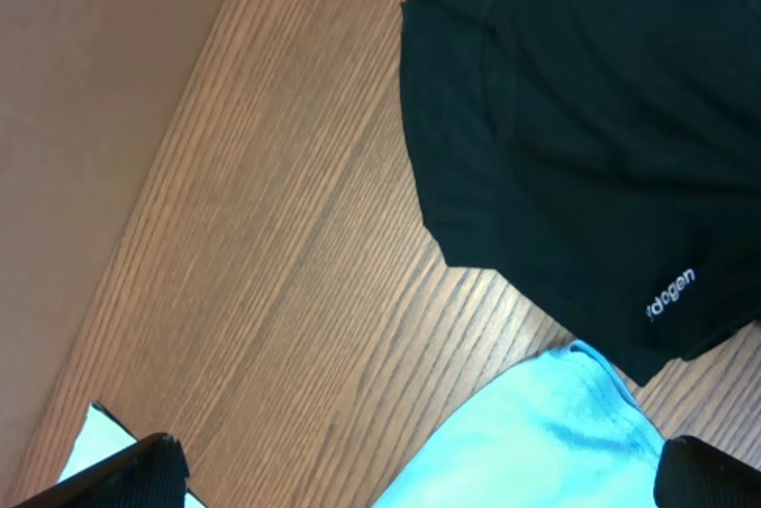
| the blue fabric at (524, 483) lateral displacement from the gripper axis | Right by 6.5 centimeters |
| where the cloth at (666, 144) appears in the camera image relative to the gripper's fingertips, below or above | Above |
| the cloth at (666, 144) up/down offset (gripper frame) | Up by 2.1 centimeters |
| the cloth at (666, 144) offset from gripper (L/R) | Right by 13.6 centimeters |
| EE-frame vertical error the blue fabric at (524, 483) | Down by 18.3 centimeters |
